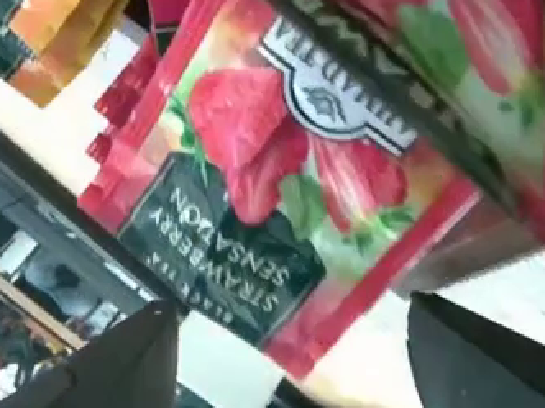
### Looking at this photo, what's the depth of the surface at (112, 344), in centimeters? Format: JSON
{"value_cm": 7.9}

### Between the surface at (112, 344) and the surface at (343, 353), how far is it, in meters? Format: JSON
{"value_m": 0.321}

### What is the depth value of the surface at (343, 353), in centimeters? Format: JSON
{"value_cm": 38.0}

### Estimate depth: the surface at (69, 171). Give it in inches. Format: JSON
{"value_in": 16.2}

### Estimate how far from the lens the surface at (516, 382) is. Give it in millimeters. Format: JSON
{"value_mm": 71}

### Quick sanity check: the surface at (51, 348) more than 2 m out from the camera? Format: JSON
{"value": true}

